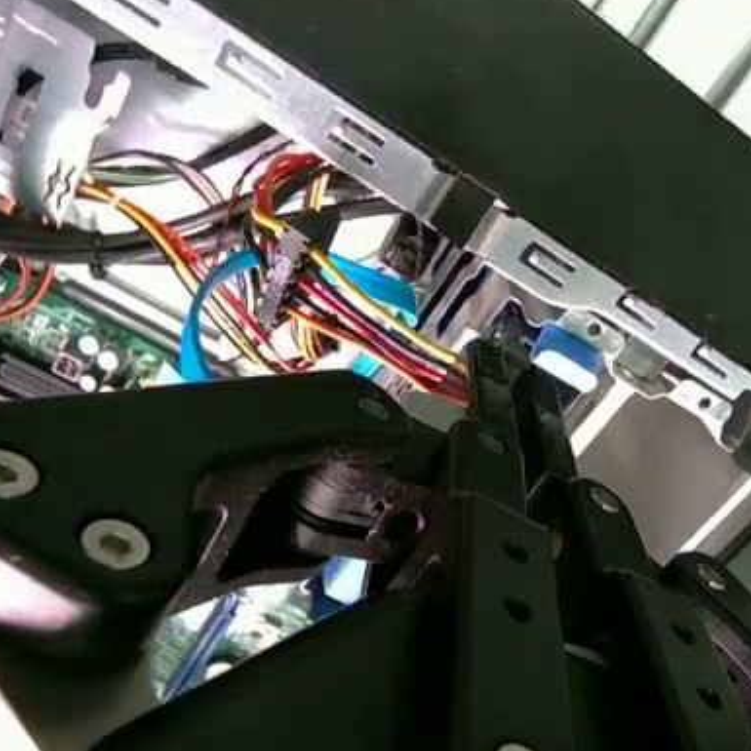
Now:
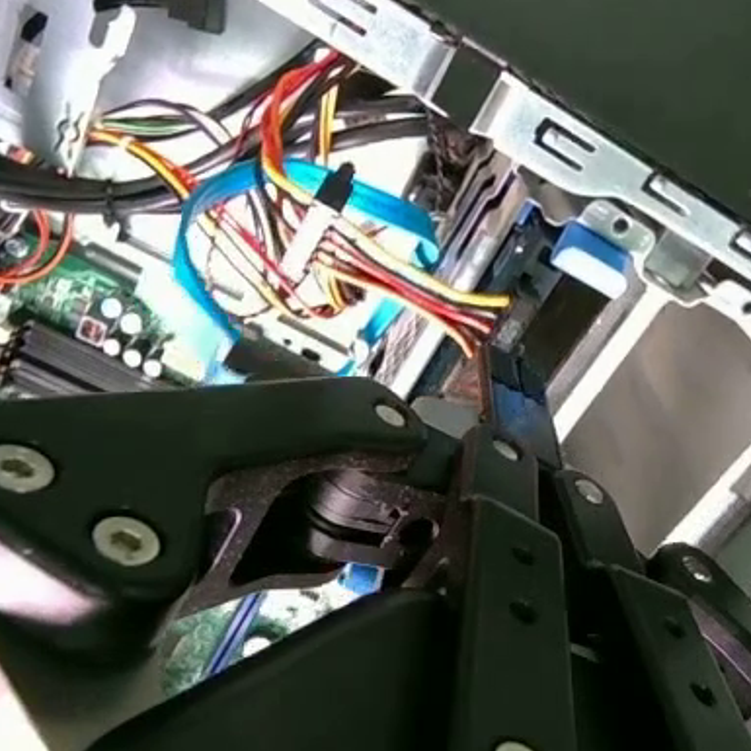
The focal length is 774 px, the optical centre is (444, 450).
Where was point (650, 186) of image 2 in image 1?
[623, 302]
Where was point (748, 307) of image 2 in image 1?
[704, 402]
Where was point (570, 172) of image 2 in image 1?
[552, 288]
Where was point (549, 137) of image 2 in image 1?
[534, 258]
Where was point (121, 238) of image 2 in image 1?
[99, 275]
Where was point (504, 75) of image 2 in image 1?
[496, 202]
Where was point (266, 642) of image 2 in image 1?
[226, 666]
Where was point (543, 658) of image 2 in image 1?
on the gripper
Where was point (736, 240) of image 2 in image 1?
[697, 351]
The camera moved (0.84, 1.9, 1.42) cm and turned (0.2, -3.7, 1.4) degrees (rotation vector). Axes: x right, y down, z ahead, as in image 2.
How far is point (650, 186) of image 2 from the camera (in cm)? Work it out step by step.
Match in image 1: (623, 302)
Lens distortion: small
Without the rotation = (623, 302) rotated by (-0.2, 3.7, -1.4) degrees = (673, 297)
Disparity in y = 297 - 186 = 111 px
Pixels from centre = 297 - 450 = -153 px
Depth = (focal length × move down - pixels from centre × move ahead) / disparity = (774 × 1.9 - (-153) × 1.42) / 111 = (1470.6 - (-217.26)) / 111 = 1687.86 / 111 = 15.2 cm
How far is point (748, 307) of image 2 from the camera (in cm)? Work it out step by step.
Match in image 1: (704, 402)
Lens distortion: small
Without the rotation = (704, 402) rotated by (-0.2, 3.7, -1.4) degrees = (760, 396)
Disparity in y = 396 - 307 = 89 px
Pixels from centre = 396 - 450 = -54 px
Depth = (focal length × move down - pixels from centre × move ahead) / disparity = (774 × 1.9 - (-54) × 1.42) / 89 = (1470.6 - (-76.68)) / 89 = 1547.28 / 89 = 17.4 cm
